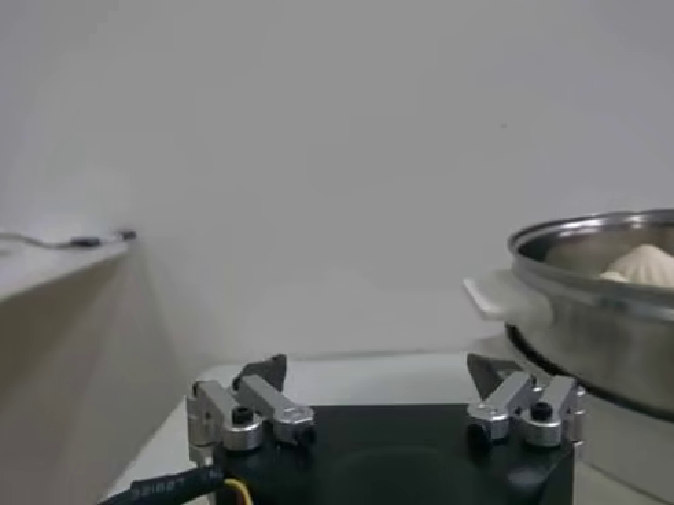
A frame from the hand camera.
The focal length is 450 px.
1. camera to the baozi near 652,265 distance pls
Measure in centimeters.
about 37.6 centimeters
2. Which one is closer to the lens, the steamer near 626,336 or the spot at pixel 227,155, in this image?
the steamer near 626,336
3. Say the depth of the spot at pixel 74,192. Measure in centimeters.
about 67.2 centimeters
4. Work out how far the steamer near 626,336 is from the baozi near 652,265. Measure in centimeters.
about 18.0 centimeters
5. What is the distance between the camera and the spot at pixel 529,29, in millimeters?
about 570 millimeters
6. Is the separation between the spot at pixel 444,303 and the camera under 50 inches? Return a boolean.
true
